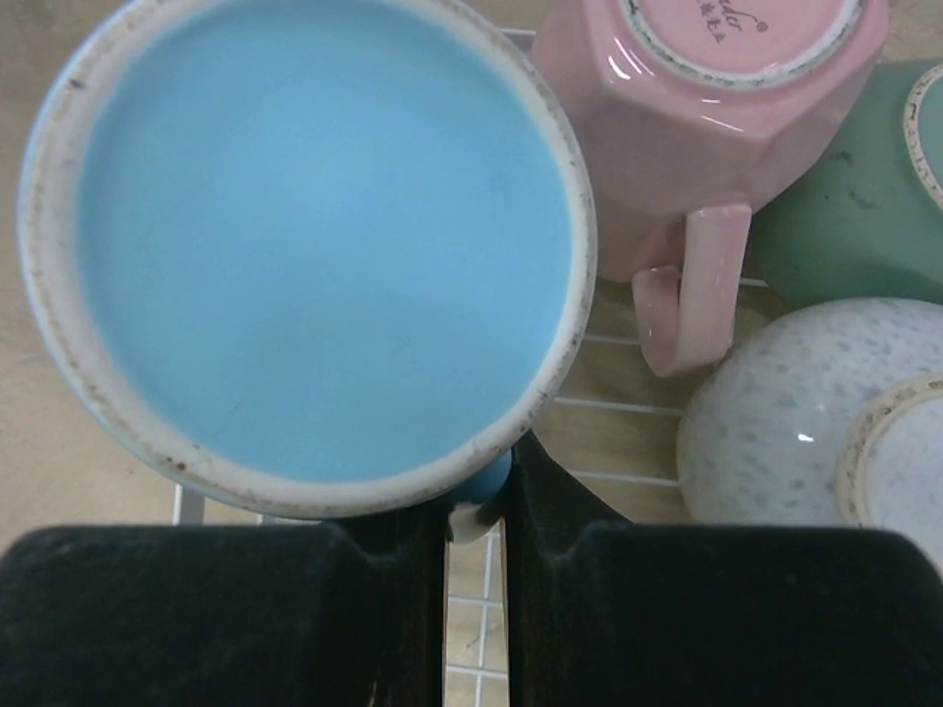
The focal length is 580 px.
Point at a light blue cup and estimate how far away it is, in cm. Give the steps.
Position in the image: (310, 227)
Opposite edges: (22, 259), (594, 259)
Size in pixels = 594 - 22 = 572 px
True size ≈ 7.2 cm
Distance = focal length × true size / size in pixels = 580 × 7.2 / 572 = 7.3 cm
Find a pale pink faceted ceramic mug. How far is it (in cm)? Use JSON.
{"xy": [702, 103], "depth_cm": 11.0}
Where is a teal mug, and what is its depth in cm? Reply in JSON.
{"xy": [856, 229], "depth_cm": 17.2}
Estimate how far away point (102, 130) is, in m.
0.072
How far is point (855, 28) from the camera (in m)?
0.109
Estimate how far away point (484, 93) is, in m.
0.077
